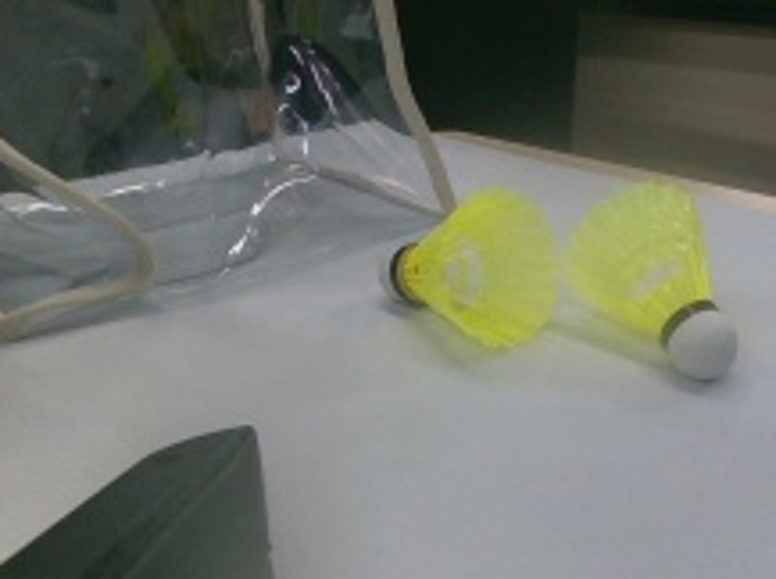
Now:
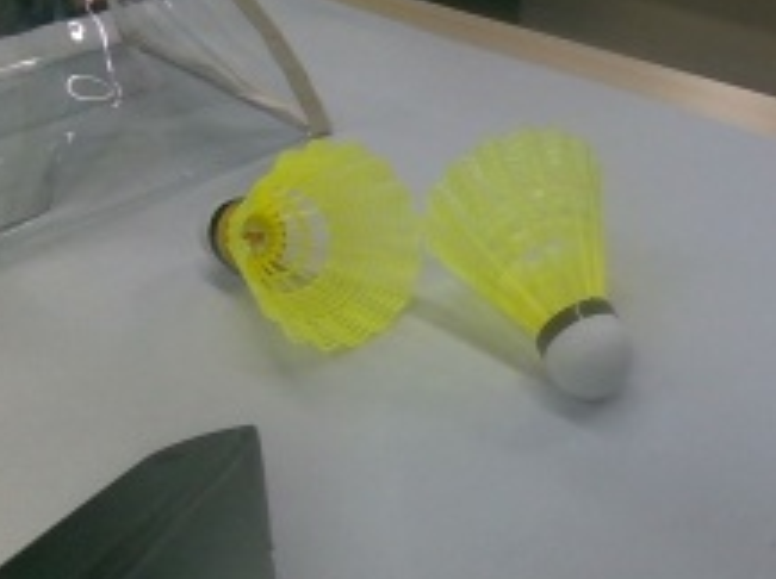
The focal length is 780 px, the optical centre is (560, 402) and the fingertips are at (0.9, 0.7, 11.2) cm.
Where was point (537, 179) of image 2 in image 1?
[657, 216]
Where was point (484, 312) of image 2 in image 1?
[609, 329]
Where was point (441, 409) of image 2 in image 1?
[584, 386]
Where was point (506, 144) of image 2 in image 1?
[633, 191]
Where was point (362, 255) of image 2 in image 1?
[509, 286]
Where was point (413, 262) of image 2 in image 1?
[551, 291]
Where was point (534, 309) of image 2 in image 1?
[658, 309]
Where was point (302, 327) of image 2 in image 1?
[468, 330]
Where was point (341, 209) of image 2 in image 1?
[494, 250]
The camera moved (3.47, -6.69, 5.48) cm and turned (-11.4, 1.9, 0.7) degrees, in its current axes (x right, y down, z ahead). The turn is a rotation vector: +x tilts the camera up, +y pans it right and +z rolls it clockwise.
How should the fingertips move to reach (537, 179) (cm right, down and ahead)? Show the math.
In image 1: (657, 216)
Lens distortion: small
Corrected for the turn = (657, 216) rotated by (11.4, -1.9, -0.7) degrees = (633, 41)
Shift in y = 41 - 179 = -138 px
Pixels from centre = 41 - 402 = -361 px
Depth = (focal length * move down - pixels from centre * move ahead) / shift = (780 * (-6.69) - (-361) * 5.48) / (-138) = (-5218.2 - (-1978.28)) / (-138) = -3239.92 / (-138) = 23.5 cm
Right of the camera = (x - centre x) * depth / focal length = (537 - 560) * 23.5 / 780 = -0.7 cm
Down from the camera = (y - centre y) * depth / focal length = (179 - 402) * 23.5 / 780 = -6.7 cm
From the fingertips = (right, down, depth) - fingertips = (-0.7, -6.7, 23.5) - (0.9, 0.7, 11.2) = (-1.6, -7.4, 12.3) cm
Between the fingers? no
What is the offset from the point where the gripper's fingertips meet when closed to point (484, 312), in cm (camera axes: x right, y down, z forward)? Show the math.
In image 1: (609, 329)
Lens distortion: small
Corrected for the turn = (609, 329) rotated by (11.4, -1.9, -0.7) degrees = (583, 167)
Shift in y = 167 - 312 = -145 px
Pixels from centre = 167 - 402 = -235 px
Depth = (focal length * move down - pixels from centre * move ahead) / shift = (780 * (-6.69) - (-235) * 5.48) / (-145) = (-5218.2 - (-1287.8)) / (-145) = -3930.4 / (-145) = 27.1 cm
Right of the camera = (x - centre x) * depth / focal length = (484 - 560) * 27.1 / 780 = -2.6 cm
Down from the camera = (y - centre y) * depth / focal length = (312 - 402) * 27.1 / 780 = -3.1 cm
From the fingertips = (right, down, depth) - fingertips = (-2.6, -3.1, 27.1) - (0.9, 0.7, 11.2) = (-3.5, -3.8, 15.9) cm
Between the fingers? no
